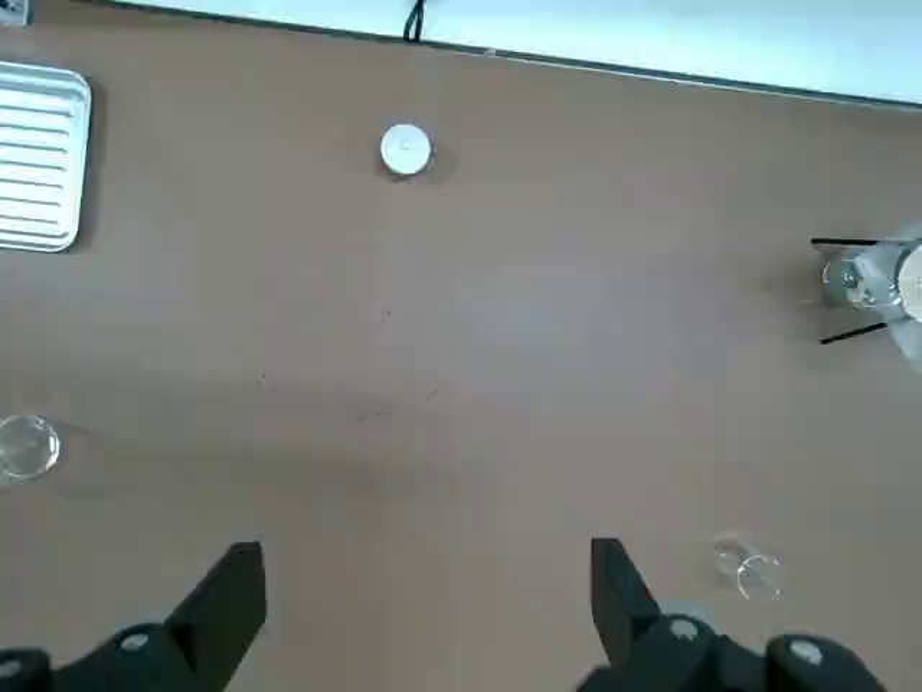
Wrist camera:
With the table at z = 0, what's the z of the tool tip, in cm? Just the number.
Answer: 46.8
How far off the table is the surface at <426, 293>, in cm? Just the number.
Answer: 0.0
